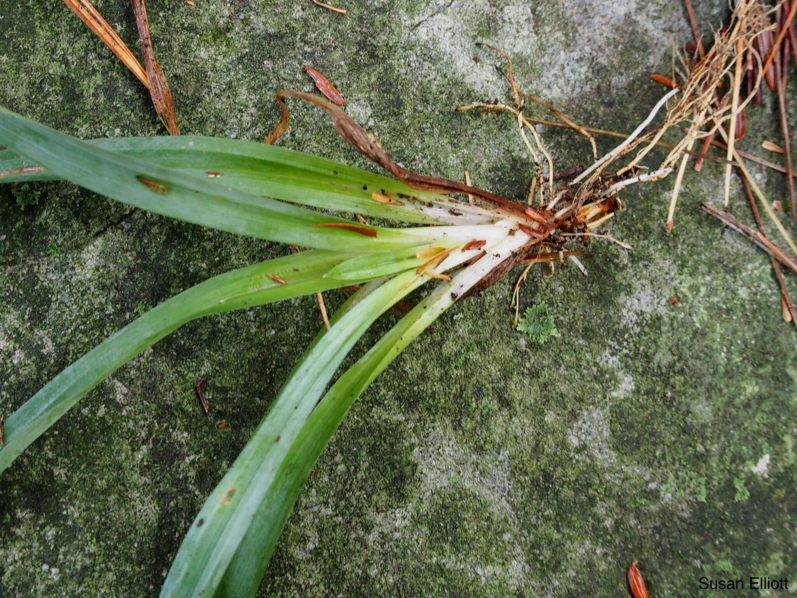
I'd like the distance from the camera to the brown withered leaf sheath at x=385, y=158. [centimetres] about 18.4 cm
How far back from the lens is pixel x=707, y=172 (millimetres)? about 222 mm
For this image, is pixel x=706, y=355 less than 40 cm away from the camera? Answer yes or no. yes
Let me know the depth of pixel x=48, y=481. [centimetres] about 20.9 cm
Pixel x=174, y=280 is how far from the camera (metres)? about 0.215 m
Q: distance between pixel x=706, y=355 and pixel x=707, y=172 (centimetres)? about 6.3 cm
